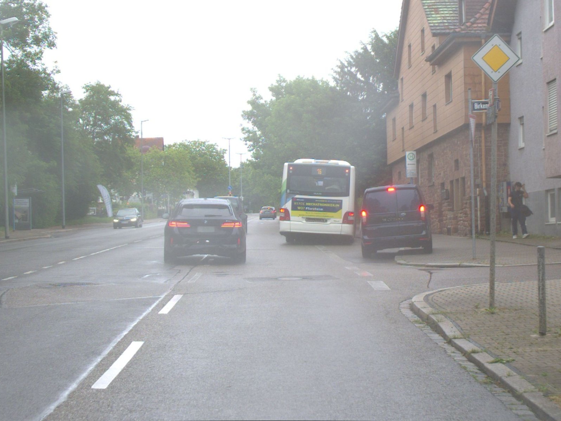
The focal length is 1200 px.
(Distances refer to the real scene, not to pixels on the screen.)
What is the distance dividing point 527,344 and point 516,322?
1627 mm

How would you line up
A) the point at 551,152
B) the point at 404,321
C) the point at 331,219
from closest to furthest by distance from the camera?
the point at 404,321 < the point at 551,152 < the point at 331,219

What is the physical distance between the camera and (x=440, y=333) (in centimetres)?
1368

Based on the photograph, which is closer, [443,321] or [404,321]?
[443,321]

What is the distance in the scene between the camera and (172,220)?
2659 centimetres

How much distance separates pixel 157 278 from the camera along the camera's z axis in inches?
867

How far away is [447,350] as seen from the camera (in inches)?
455

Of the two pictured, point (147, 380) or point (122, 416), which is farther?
point (147, 380)

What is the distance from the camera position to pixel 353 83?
66649 millimetres

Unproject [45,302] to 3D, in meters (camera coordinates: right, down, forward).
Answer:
(-3.26, 1.27, 16.60)

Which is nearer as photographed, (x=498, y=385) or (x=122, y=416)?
(x=122, y=416)

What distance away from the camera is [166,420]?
26.7 feet

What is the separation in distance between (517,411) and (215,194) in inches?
726

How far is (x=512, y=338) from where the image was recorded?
40.0ft

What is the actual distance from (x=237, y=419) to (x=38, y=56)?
236 feet

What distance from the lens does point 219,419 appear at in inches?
320

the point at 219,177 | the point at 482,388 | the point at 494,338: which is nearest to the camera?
the point at 482,388

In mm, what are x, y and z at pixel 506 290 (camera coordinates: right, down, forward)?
(3204, 1120, 17049)

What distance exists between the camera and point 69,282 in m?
20.1

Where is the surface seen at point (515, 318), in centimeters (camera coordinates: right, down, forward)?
(267, 122, 1373)

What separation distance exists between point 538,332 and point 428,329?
1452mm

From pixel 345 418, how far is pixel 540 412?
1.42 meters

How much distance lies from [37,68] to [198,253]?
180ft
